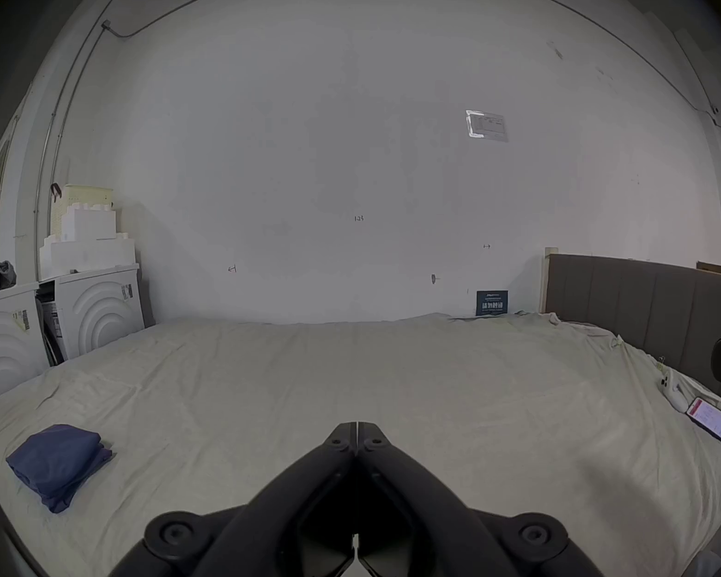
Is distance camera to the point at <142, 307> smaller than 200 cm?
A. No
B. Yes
B
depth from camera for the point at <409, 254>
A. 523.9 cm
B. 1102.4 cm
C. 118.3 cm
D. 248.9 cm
C
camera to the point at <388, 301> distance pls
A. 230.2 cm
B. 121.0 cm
B
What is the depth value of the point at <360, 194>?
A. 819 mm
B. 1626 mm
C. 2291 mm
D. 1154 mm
D
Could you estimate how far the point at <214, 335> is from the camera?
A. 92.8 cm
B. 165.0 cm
A
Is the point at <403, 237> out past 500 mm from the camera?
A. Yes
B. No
A
